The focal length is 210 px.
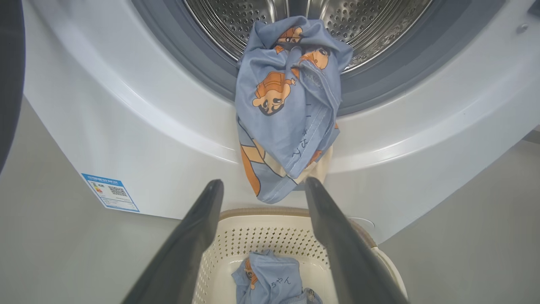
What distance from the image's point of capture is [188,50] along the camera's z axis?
0.210m

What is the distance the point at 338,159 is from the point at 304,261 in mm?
249

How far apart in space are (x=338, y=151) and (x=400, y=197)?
0.139m

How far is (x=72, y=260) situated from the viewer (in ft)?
1.103

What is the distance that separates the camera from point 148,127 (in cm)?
25.3

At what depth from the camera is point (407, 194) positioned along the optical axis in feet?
1.011

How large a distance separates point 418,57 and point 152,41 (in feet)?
0.876

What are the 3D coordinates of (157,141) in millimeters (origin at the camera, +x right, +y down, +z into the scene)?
(-142, -6, 266)

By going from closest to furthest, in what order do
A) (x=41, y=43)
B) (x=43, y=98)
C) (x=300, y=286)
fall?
(x=41, y=43) < (x=43, y=98) < (x=300, y=286)

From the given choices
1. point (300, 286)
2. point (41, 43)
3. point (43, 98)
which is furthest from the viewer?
point (300, 286)

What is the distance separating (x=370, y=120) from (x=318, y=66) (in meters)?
0.101

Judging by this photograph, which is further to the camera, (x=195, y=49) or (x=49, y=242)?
(x=49, y=242)

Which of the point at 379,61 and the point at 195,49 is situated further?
the point at 379,61

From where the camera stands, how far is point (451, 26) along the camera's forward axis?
0.589ft

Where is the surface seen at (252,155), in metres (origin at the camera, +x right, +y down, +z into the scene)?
(-0.017, 0.010, 0.231)

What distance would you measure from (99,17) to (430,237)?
729 millimetres

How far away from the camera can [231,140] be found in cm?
27.9

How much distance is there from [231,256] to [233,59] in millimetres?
341

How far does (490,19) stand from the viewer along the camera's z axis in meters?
0.172

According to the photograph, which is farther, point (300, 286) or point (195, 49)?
point (300, 286)

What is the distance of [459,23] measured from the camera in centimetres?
17.6

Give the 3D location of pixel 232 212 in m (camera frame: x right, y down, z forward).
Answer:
(-0.056, 0.104, 0.324)

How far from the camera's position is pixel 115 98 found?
0.749 ft
